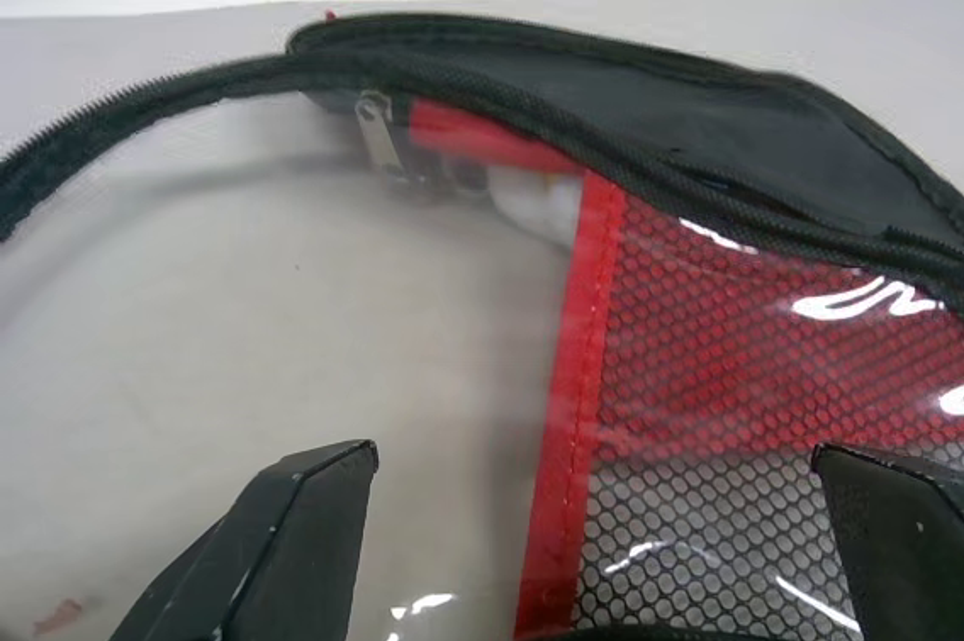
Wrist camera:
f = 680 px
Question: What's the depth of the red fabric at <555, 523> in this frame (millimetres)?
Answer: about 143 mm

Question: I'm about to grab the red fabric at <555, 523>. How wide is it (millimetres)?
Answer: about 11 mm

